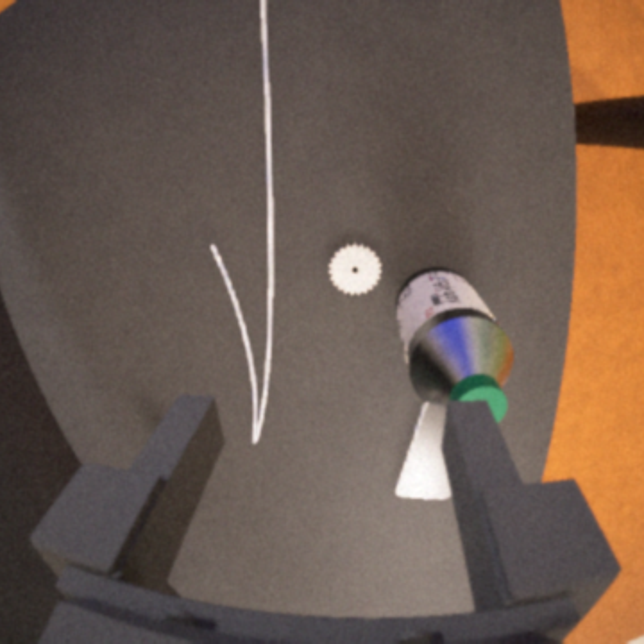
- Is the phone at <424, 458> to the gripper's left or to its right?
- right
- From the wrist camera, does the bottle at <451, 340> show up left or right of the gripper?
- right
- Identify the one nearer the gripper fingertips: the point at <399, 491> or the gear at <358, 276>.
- the gear at <358, 276>
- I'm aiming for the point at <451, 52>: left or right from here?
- right
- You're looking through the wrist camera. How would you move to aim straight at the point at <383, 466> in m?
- right 0.029 meters, then down 0.239 meters
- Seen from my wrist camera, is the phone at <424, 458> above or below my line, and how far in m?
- down 0.222 meters
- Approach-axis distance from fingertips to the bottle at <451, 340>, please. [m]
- 0.116 meters
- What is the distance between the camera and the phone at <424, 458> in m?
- 0.404 meters
